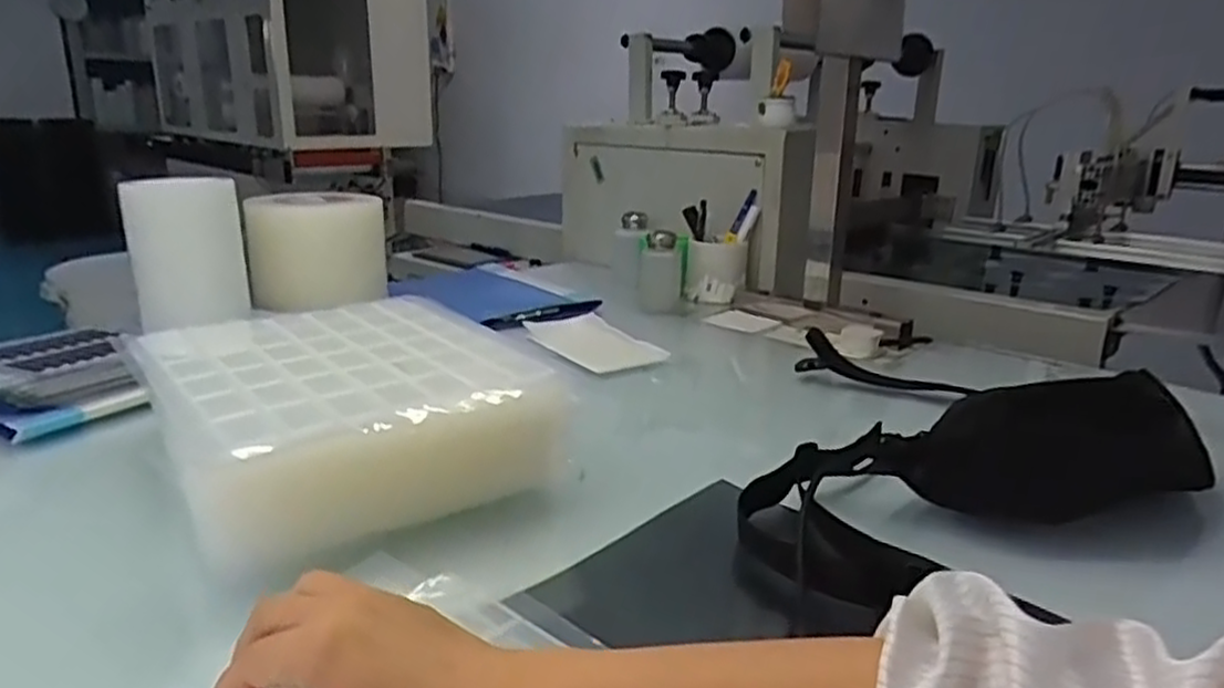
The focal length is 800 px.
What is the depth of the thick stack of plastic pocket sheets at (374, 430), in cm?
60.4
